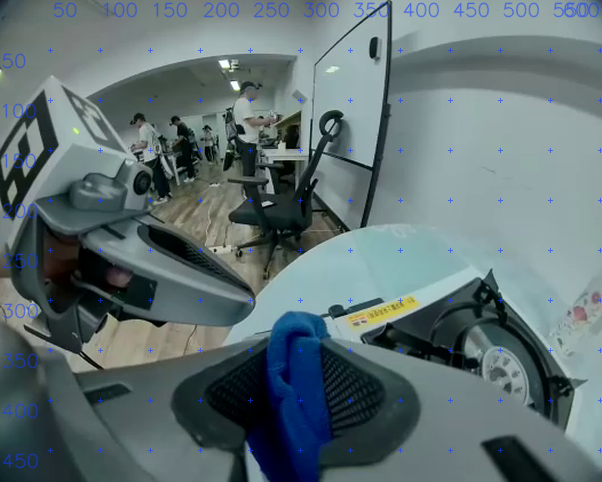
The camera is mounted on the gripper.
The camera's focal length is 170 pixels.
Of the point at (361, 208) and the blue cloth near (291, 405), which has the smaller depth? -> The blue cloth near (291, 405).
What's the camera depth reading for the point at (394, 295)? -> 0.25 metres.
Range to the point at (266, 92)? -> 3.70 metres.
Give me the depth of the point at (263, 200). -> 1.41 metres.
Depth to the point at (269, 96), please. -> 3.78 metres.
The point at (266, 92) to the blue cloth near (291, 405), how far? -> 5.41 metres.
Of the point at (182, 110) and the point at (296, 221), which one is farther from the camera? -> The point at (182, 110).
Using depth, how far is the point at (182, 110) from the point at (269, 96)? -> 2.34 metres.
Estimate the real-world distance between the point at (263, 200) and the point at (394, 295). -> 1.31 metres.
